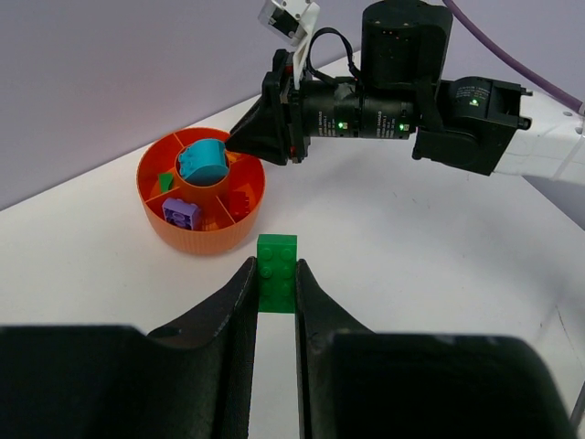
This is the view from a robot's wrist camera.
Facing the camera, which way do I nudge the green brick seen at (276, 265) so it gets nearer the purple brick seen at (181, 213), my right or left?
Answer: Right.
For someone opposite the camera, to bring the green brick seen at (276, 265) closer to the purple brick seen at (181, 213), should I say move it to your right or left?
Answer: Right.
